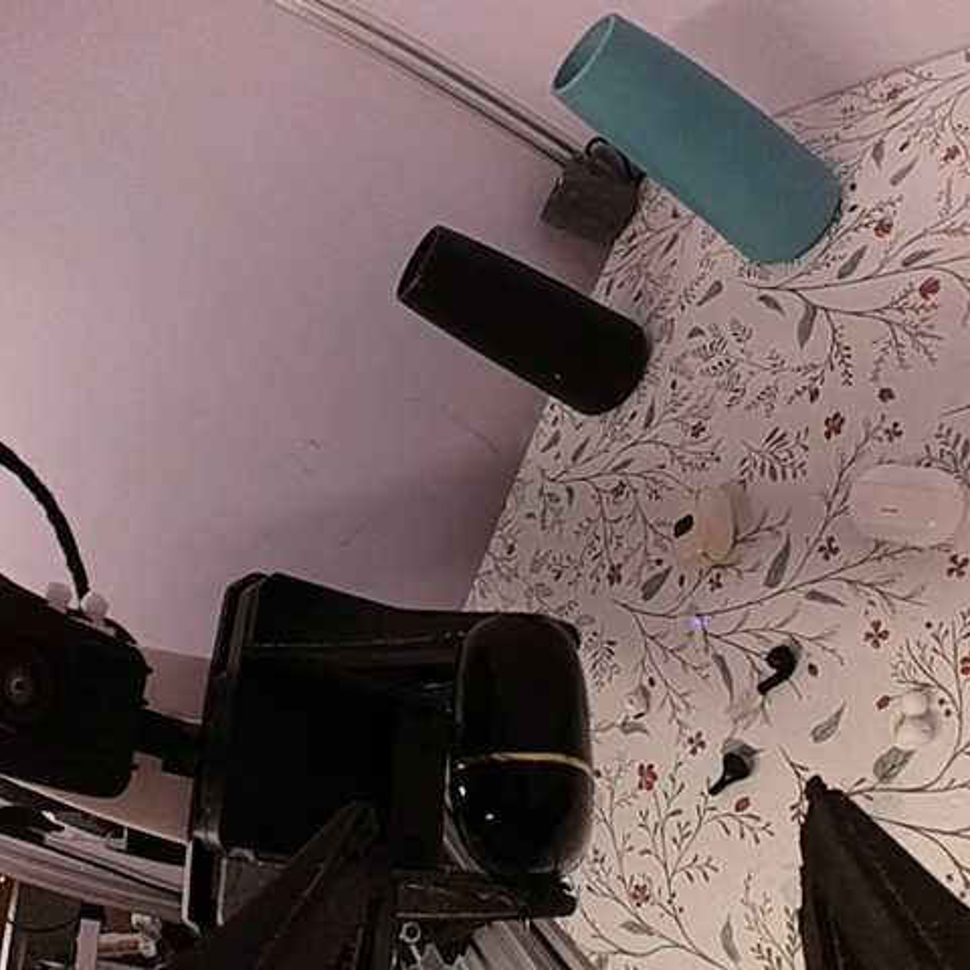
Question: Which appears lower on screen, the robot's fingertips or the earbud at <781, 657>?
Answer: The robot's fingertips are lower in the camera image.

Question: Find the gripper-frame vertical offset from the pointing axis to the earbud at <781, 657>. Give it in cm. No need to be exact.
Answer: It's 15 centimetres down in the gripper's frame.

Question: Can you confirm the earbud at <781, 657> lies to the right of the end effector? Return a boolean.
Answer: True

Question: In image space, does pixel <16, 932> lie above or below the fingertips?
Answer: In the photo, pixel <16, 932> is below the fingertips.

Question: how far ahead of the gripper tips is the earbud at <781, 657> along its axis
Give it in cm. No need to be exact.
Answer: Roughly 22 centimetres ahead of the tips.

